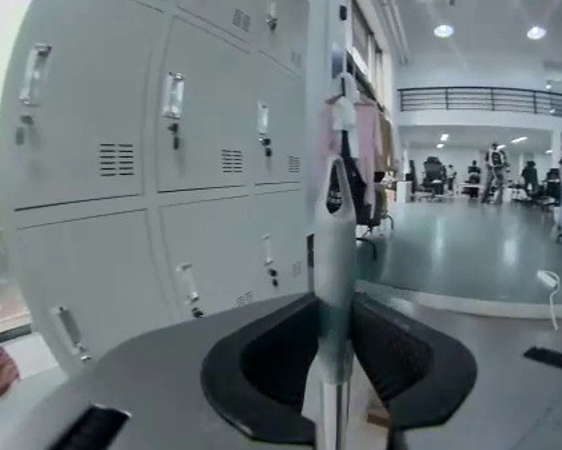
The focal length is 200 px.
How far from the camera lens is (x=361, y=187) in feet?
4.940

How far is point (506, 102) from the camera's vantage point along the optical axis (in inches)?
107.71

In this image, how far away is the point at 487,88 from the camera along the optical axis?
2.977m

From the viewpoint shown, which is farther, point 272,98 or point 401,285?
point 401,285

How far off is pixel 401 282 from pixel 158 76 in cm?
152.5

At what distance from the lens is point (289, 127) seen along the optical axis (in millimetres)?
710

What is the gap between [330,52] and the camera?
164.1 cm

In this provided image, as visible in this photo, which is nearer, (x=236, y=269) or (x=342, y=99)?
(x=236, y=269)

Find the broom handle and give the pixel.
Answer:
(333,246)

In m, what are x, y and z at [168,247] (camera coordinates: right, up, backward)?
(-0.260, -0.055, -0.461)

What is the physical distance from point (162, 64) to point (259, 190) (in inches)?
17.05

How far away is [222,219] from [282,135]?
369 mm

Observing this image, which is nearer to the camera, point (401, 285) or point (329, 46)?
point (401, 285)

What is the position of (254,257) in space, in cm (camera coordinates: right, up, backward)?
(-8.9, -10.6, -68.0)

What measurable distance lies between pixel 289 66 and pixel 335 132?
2.934 feet

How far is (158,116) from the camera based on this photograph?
383 millimetres

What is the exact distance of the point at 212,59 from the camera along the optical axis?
43.1 cm

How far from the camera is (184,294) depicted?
0.505 m
